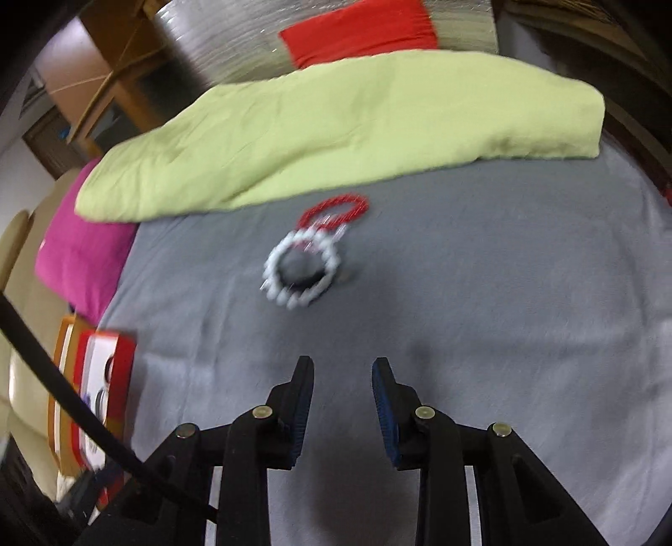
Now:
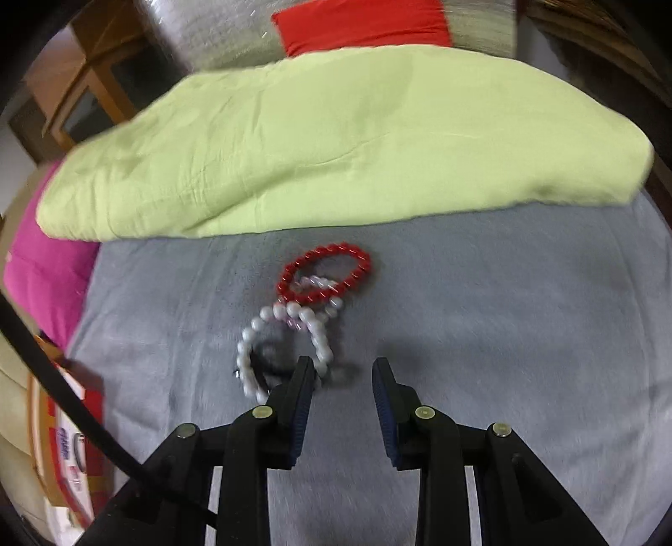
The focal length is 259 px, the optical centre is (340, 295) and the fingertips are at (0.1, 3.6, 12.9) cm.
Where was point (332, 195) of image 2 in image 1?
[337, 165]
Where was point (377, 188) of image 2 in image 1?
[371, 157]
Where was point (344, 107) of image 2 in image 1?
[344, 102]
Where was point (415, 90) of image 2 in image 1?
[398, 84]
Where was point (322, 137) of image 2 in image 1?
[328, 124]
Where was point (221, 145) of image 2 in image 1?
[252, 133]
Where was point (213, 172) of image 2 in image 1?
[246, 153]
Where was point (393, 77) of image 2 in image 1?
[380, 77]
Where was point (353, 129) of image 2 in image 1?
[351, 117]
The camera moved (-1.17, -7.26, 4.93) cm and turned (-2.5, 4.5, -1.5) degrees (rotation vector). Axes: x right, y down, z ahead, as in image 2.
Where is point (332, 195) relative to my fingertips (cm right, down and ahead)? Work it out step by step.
Match in image 1: (337, 165)
Lens distortion: too large to triangulate
Estimated depth: about 20.2 cm
Right of the camera: about -0.7 cm
Down from the camera: about -8.2 cm
From the fingertips = (right, down, depth) - fingertips = (-0.7, -8.2, 20.2) - (0.1, 3.6, 12.9) = (-0.8, -11.8, 7.3) cm
Between the fingers? no
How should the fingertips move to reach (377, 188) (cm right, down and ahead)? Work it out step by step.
Match in image 1: (371, 157)
Lens distortion: too large to triangulate
Estimated depth: about 19.3 cm
Right of the camera: about 3.0 cm
Down from the camera: about -8.5 cm
From the fingertips = (right, down, depth) - fingertips = (3.0, -8.5, 19.3) - (0.1, 3.6, 12.9) = (2.9, -12.1, 6.4) cm
Between the fingers? no
